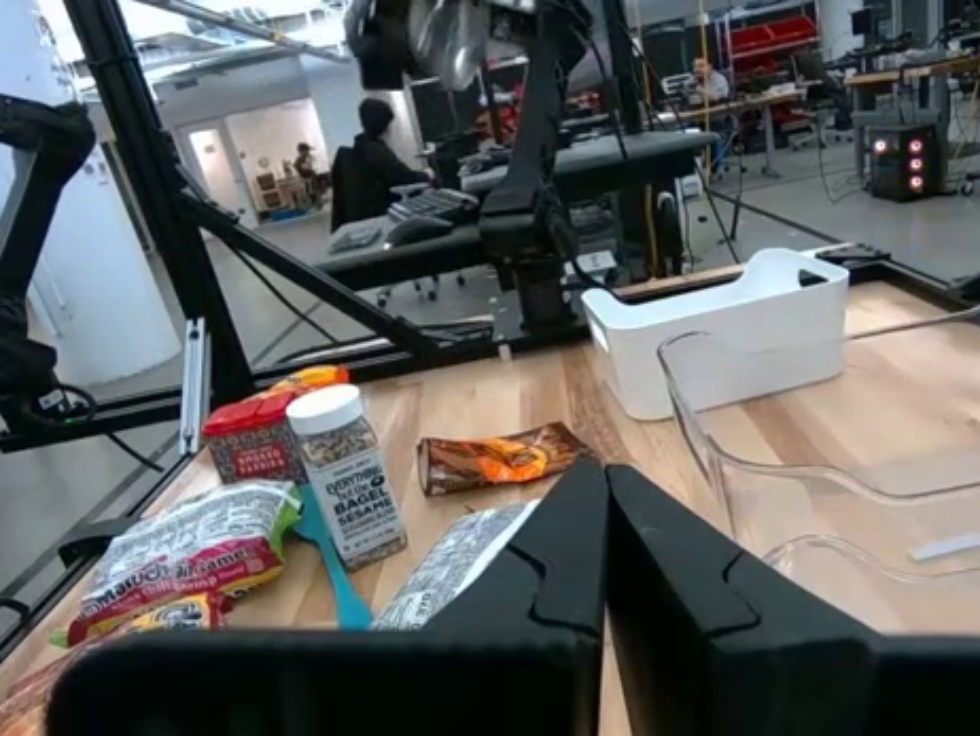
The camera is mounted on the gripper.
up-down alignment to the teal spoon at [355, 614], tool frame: down 20.9 cm
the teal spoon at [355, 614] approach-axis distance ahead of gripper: 22.2 cm
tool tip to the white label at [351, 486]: 34.2 cm
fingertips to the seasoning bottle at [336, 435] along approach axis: 27.2 cm
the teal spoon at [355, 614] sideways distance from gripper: left 11.7 cm
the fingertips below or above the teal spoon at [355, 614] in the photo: above
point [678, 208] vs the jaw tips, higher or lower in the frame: higher
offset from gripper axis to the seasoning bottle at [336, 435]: left 13.3 cm / down 12.1 cm
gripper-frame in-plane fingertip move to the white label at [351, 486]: left 12.9 cm / down 15.7 cm
